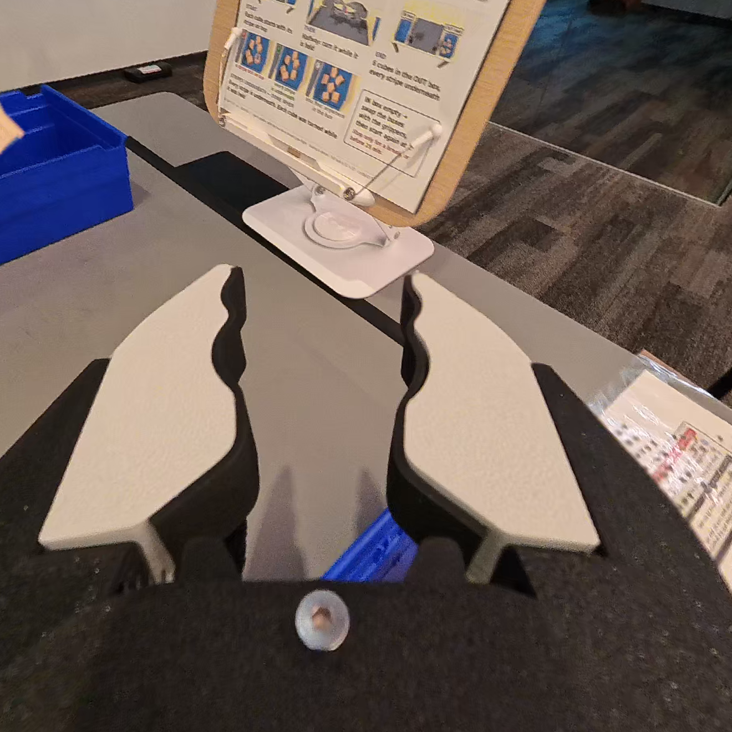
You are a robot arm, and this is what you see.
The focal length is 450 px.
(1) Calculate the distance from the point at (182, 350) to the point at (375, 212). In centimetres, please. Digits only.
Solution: 34.0
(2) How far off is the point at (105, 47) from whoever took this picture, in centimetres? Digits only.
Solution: 237.7
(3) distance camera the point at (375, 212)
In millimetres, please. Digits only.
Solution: 396
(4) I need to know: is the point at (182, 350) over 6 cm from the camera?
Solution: yes
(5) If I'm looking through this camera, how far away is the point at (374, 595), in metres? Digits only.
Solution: 0.055
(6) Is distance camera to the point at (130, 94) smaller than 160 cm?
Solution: no
